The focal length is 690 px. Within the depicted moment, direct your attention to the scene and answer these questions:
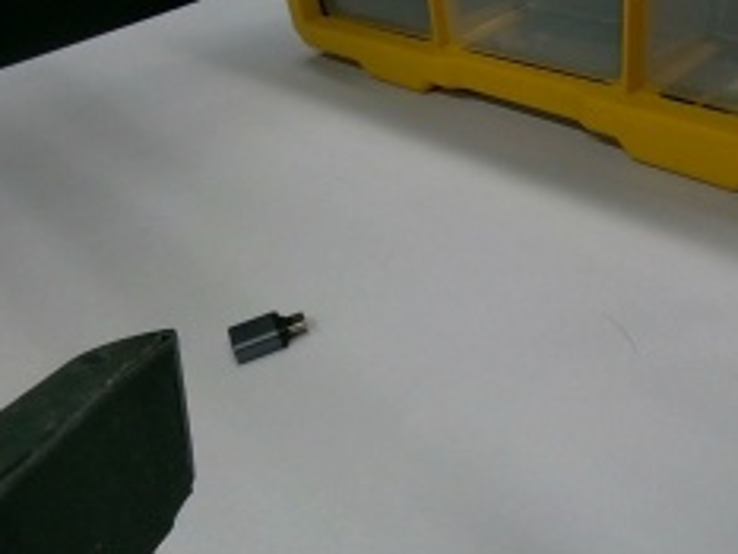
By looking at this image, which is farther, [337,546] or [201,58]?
[201,58]

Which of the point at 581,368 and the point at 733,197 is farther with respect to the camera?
the point at 733,197

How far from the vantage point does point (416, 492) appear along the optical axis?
0.583 feet

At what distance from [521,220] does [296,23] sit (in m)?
0.26

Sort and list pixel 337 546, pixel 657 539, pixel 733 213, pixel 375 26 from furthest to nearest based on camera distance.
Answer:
pixel 375 26 → pixel 733 213 → pixel 337 546 → pixel 657 539

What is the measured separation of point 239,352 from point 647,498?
13.6 cm

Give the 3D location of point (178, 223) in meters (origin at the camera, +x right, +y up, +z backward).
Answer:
(-0.083, 0.024, -0.322)

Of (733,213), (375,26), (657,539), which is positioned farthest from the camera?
(375,26)

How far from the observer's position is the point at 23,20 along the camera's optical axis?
632 mm

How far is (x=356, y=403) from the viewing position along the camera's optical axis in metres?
0.21

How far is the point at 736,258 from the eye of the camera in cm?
22.2

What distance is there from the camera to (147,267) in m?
0.30

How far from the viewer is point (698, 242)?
0.764 feet

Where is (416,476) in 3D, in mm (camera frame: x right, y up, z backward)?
(13, -53, -181)

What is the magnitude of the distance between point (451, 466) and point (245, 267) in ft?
0.44

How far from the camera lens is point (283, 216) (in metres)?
0.31

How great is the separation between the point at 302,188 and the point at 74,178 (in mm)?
138

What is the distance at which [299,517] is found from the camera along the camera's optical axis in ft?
0.59

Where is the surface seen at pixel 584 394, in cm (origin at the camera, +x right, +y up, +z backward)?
(6.2, -3.4, -19.0)

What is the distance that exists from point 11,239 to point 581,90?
0.27 metres

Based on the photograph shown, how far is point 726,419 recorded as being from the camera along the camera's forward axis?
6.76 inches

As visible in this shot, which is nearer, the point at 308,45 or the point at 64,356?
the point at 64,356
